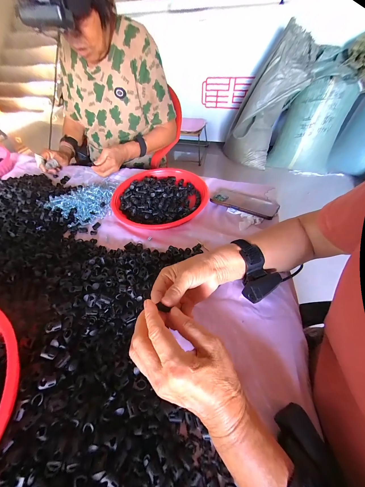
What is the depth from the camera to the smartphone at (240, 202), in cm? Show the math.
Edges: (212, 195), (277, 213)
Physical size across the view ≈ 17.6 cm
Size in pixels = √((277 - 212)² + (213 - 195)²) = 67 px
Focal length ≈ 180 px
Distance from the camera = focal length · physical size / size in pixels = 180 · 17.6 / 67 = 47.3 cm
